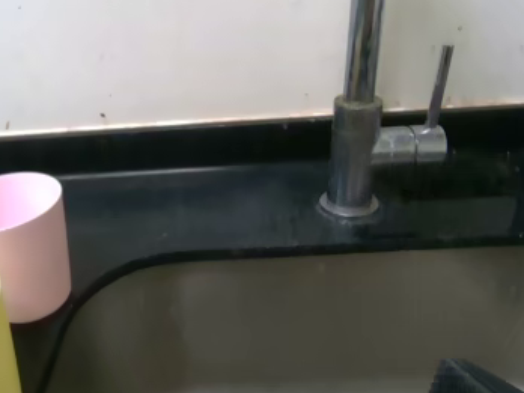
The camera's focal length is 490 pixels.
- Sweeping your eyes across this photo in one direction, from which side, left or right, should you start so that the pink cup is seen before the faucet?
A) left
B) right
- A
- With x set to the faucet's center column, would img[:, :x] contain the pink cup's center?
A) yes
B) no
- A
- In pixel coordinates where y counts downward from the top row, which of the pink cup or the faucet has the smaller y value?
A) the pink cup
B) the faucet
- B
